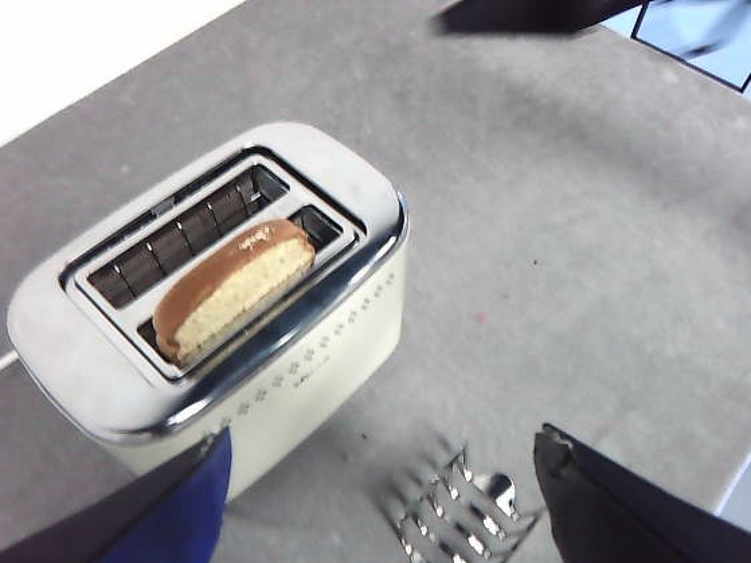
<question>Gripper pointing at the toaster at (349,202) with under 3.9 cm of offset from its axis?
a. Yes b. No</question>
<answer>a.</answer>
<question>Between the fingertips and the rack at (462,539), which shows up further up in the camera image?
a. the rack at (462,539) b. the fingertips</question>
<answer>b.</answer>
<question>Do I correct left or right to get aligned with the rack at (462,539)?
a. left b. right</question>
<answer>b.</answer>
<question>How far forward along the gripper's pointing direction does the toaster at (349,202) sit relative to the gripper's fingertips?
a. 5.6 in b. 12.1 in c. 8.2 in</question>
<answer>b.</answer>
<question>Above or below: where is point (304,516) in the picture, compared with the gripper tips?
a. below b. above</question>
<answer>a.</answer>
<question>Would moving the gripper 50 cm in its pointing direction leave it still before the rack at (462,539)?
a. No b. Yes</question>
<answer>a.</answer>
